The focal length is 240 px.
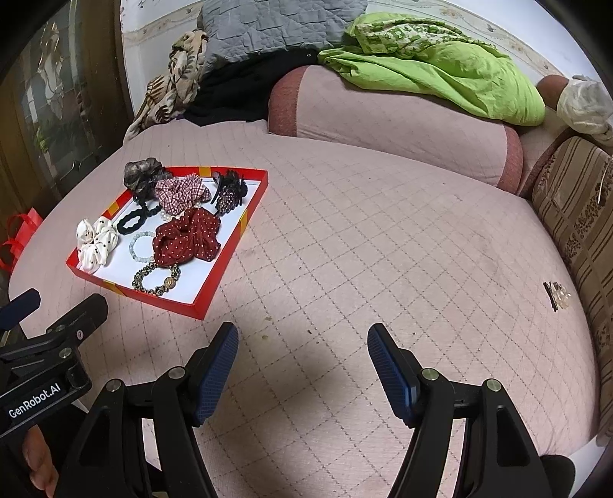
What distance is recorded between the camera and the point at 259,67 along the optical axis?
52.2cm

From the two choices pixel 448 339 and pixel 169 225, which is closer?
pixel 448 339

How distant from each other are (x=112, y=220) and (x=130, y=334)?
0.788 ft

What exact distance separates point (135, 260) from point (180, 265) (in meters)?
0.08

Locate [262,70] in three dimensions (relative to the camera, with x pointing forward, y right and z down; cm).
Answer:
(52.0, -12.1, -58.2)

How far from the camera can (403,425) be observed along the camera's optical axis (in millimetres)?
162

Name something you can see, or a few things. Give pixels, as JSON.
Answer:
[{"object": "small clip", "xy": [556, 295]}, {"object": "striped cushion", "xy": [582, 230]}]

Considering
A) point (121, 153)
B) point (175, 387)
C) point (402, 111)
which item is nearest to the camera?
point (175, 387)

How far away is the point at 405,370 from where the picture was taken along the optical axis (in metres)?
0.07

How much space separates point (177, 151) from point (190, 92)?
35.3 centimetres

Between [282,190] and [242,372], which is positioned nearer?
[242,372]

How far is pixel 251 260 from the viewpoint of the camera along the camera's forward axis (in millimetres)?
282

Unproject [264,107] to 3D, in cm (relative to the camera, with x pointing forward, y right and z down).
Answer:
(61.0, -11.7, -49.1)

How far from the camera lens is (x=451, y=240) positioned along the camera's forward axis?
327mm

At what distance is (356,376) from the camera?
0.643ft

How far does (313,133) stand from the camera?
57.8 centimetres

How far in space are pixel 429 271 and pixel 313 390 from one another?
0.21 m

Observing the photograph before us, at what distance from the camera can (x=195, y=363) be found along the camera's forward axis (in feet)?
0.26
